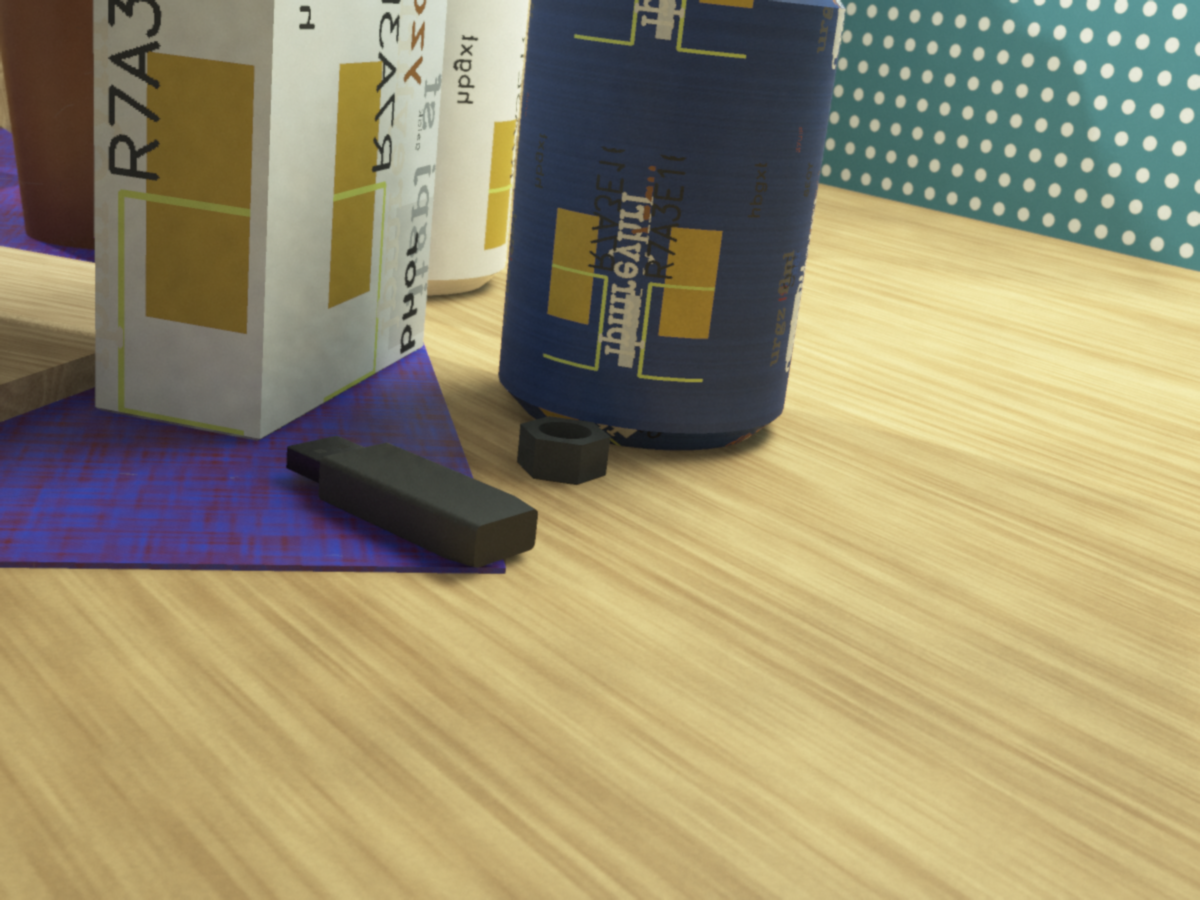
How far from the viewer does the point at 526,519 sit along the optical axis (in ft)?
0.785

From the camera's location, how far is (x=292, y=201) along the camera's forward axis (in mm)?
276

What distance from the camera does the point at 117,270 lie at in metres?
0.279

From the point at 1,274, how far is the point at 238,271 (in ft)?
0.392

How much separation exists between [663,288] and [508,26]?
15.1cm

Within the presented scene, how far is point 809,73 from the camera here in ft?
0.943

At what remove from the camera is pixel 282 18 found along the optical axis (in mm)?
259

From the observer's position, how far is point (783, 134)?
28.8cm

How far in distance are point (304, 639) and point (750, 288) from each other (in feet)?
0.432

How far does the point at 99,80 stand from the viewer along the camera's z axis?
0.268 meters

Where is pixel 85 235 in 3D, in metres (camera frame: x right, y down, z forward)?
(-0.156, -0.065, 0.429)

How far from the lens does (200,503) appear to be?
0.248 metres

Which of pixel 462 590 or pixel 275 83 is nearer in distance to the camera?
pixel 462 590

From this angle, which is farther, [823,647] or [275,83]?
[275,83]

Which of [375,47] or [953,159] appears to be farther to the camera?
[953,159]

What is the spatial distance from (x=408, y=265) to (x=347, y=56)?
0.212ft

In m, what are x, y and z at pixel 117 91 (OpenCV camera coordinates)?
(-0.091, -0.068, 0.268)
